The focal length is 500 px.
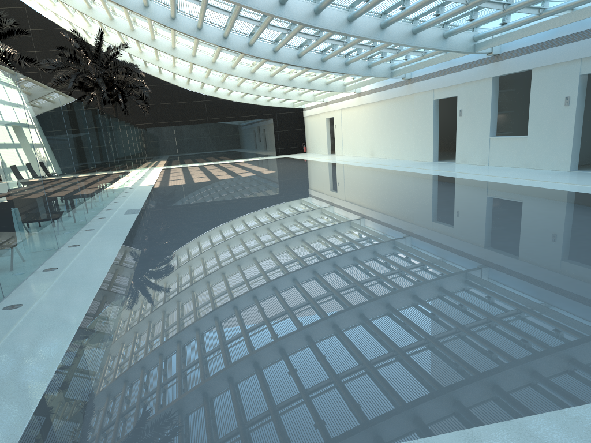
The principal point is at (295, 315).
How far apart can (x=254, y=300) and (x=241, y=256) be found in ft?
6.76

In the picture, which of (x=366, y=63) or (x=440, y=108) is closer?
(x=366, y=63)

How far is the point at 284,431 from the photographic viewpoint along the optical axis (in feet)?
9.01

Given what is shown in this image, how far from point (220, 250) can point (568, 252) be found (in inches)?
178

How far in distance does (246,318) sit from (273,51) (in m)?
17.7

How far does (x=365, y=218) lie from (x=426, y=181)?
5.60m

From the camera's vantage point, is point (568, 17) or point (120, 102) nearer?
point (568, 17)

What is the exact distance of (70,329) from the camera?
4.60 m

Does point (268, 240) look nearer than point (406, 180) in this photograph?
Yes

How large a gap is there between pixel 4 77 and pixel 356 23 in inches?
399

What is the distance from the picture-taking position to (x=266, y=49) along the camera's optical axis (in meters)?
19.0

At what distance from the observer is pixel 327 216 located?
9511 millimetres

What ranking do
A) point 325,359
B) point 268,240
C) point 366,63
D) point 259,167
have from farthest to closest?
point 259,167
point 366,63
point 268,240
point 325,359

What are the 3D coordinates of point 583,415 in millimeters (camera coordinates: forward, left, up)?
(2652, -1520, -527)

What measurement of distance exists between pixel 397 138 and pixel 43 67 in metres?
14.5

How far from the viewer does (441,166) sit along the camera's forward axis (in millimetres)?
17527

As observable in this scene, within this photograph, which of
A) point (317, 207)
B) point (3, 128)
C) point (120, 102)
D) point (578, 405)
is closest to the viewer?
point (578, 405)

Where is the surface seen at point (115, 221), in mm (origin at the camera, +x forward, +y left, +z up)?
(11126, 3988, 2077)

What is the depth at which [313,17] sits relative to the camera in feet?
44.3

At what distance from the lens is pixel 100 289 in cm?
583

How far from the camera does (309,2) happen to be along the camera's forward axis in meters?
13.4

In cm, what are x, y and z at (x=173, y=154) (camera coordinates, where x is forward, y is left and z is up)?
(3564, 865, 1140)

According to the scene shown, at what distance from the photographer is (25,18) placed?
32.4 metres
